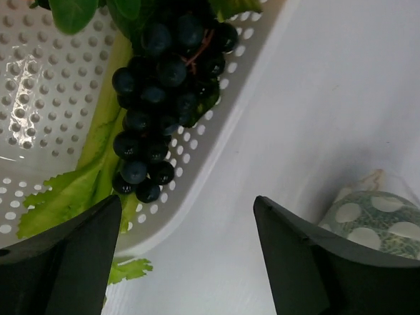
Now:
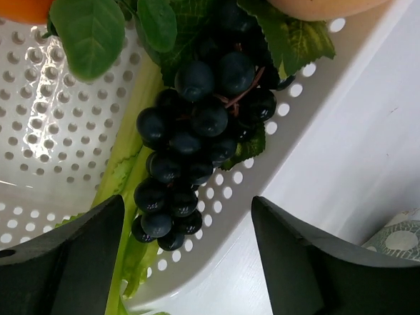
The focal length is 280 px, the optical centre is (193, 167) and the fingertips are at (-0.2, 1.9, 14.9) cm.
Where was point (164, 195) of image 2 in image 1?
[138, 142]
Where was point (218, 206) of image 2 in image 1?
[187, 157]
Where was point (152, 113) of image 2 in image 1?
[125, 71]
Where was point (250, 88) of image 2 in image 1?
[203, 48]
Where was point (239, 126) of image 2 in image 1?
[198, 83]
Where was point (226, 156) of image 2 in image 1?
[189, 107]
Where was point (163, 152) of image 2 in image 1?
[136, 106]
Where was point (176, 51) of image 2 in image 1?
[141, 22]
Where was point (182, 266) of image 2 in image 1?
[159, 215]
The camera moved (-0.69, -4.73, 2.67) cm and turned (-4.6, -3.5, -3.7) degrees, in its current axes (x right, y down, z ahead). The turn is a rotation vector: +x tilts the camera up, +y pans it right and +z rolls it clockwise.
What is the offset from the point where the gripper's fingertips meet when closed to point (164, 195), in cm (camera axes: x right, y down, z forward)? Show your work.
Same point in image 1: (138, 142)
Lens distortion: small
Without the rotation = (138, 142) rotated by (4.6, 3.5, 3.7) degrees = (158, 117)
Parallax in y = 117 - 195 = -78 px
Pixels from centre = 117 - 167 = -50 px
Depth = (focal length * move down - pixels from centre * move ahead) / parallax = (280 * (-4.73) - (-50) * 2.67) / (-78) = (-1324.4 - (-133.5)) / (-78) = -1190.9 / (-78) = 15.3 cm
Right of the camera = (x - centre x) * depth / focal length = (164 - 193) * 15.3 / 280 = -1.6 cm
Down from the camera = (y - centre y) * depth / focal length = (195 - 167) * 15.3 / 280 = 1.5 cm
From the fingertips = (right, down, depth) - fingertips = (-1.6, 1.5, 15.3) - (-0.2, 1.9, 14.9) = (-1.4, -0.4, 0.4) cm
Between the fingers? maybe
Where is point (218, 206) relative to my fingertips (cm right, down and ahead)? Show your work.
Same point in image 1: (187, 157)
Lens distortion: small
Without the rotation = (187, 157) rotated by (4.6, 3.5, 3.7) degrees = (206, 135)
Parallax in y = 135 - 206 = -71 px
Pixels from centre = 135 - 167 = -32 px
Depth = (focal length * move down - pixels from centre * move ahead) / parallax = (280 * (-4.73) - (-32) * 2.67) / (-71) = (-1324.4 - (-85.44)) / (-71) = -1238.96 / (-71) = 17.5 cm
Right of the camera = (x - centre x) * depth / focal length = (218 - 193) * 17.5 / 280 = 1.6 cm
Down from the camera = (y - centre y) * depth / focal length = (206 - 167) * 17.5 / 280 = 2.4 cm
From the fingertips = (right, down, depth) - fingertips = (1.6, 2.4, 17.5) - (-0.2, 1.9, 14.9) = (1.8, 0.5, 2.6) cm
Between the fingers? no
